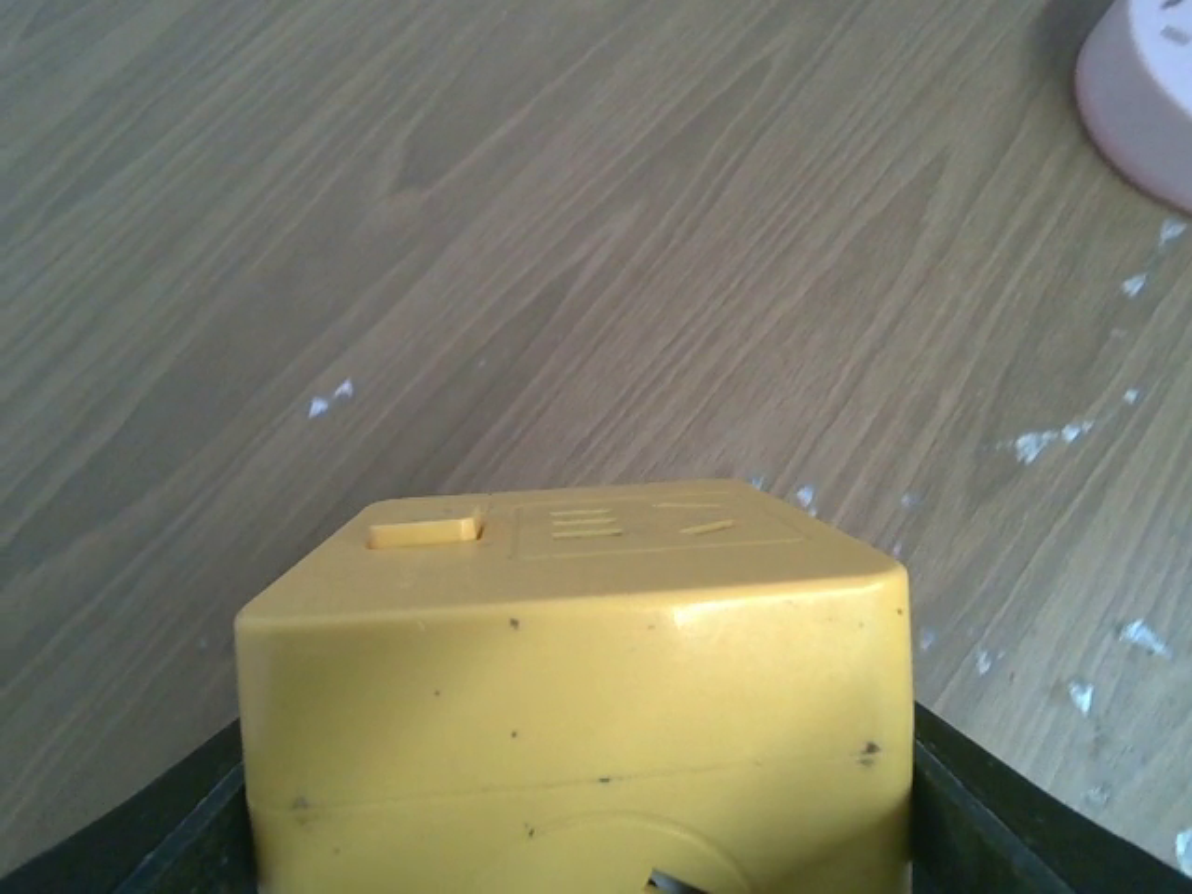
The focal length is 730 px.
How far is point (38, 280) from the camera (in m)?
0.246
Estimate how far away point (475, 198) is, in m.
0.249
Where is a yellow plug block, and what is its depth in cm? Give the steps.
Position in the image: (578, 690)
Edges: (237, 687), (911, 687)
Size in pixels = 911 - 237 = 674 px
Real size: about 5.7 cm
Depth = focal length * real size / size in pixels = 730 * 5.7 / 674 = 6.2 cm
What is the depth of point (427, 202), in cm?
24.9
